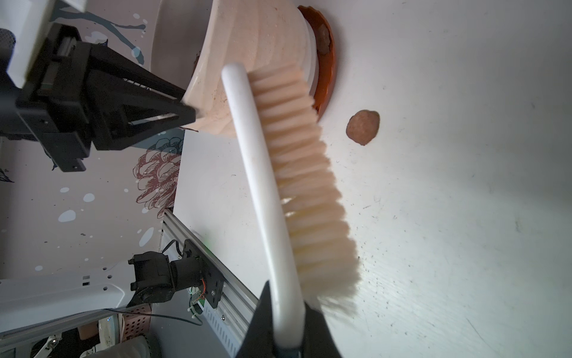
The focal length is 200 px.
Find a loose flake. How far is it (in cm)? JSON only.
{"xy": [363, 126], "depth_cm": 25.1}
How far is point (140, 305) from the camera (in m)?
0.380
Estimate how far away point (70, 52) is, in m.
0.160
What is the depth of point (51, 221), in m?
0.523
